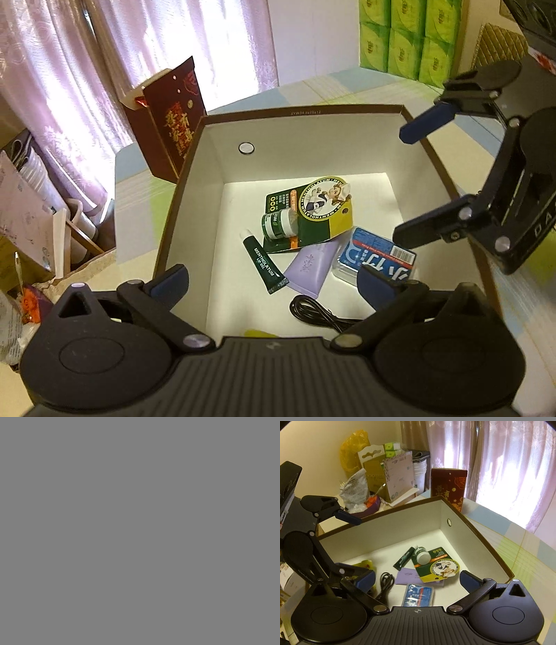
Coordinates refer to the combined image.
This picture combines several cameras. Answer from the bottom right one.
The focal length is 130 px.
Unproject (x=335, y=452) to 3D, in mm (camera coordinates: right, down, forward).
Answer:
(-883, -943, 960)

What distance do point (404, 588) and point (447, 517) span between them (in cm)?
19.6

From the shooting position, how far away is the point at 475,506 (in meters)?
0.44

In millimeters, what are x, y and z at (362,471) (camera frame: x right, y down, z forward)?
(-408, -522, 823)

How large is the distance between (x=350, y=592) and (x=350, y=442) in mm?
1467

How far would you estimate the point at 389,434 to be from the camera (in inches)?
50.43

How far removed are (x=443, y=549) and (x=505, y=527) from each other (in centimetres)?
23.2

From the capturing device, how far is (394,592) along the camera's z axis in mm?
270

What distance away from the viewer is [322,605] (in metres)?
0.05

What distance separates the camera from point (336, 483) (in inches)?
46.77

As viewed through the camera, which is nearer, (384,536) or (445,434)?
(384,536)

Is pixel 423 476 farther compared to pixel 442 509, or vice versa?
pixel 423 476

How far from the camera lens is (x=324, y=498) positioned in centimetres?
15.3

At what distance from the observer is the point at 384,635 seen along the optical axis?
0.132 ft

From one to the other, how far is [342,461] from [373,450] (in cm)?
36.1

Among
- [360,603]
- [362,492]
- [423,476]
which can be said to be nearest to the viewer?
[360,603]

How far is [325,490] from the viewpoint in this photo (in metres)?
1.14

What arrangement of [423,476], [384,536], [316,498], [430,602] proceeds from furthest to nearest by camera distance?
[423,476]
[384,536]
[430,602]
[316,498]

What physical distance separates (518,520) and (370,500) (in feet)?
4.76

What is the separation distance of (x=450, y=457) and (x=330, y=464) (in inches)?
51.90

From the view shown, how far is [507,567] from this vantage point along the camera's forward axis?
16.3 cm

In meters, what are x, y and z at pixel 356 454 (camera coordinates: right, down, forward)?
(-0.603, -0.857, 0.982)

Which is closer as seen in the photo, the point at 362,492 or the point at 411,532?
the point at 411,532
